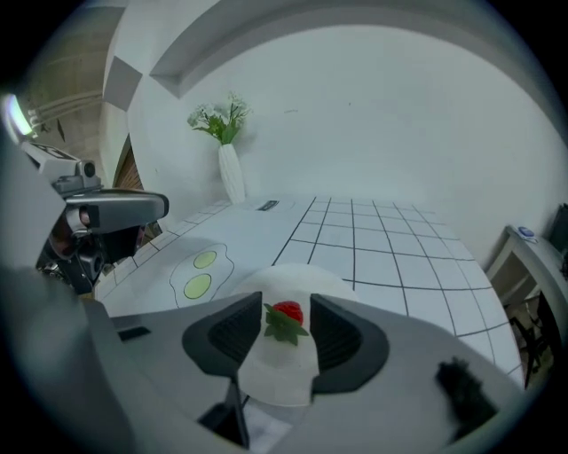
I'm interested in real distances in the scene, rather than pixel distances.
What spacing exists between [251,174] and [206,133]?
29.7cm

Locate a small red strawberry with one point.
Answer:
(286, 315)

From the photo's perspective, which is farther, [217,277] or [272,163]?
[272,163]

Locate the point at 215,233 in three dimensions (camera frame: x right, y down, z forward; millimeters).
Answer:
(-171, 17, 303)

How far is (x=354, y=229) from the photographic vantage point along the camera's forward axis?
256 mm

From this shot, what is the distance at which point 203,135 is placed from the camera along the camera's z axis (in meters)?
0.48

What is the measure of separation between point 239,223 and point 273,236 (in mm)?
122

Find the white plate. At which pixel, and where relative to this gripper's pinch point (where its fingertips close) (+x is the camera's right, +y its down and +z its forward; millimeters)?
(288, 281), offset (11, 17, 56)

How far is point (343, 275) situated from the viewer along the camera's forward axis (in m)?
0.17

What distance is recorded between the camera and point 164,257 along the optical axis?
23.6cm

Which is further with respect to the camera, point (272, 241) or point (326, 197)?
point (326, 197)

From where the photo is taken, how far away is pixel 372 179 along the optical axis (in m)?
0.35

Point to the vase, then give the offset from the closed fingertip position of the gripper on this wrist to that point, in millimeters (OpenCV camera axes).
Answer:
(232,173), offset (-175, -235, 315)

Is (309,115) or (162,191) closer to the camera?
(309,115)

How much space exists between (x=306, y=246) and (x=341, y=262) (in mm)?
65

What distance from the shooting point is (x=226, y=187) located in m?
0.45

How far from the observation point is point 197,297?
0.15 m

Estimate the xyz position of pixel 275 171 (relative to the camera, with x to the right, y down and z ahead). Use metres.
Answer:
(-0.036, -0.198, 0.459)

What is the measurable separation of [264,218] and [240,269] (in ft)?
0.56

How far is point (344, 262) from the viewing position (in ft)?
0.61
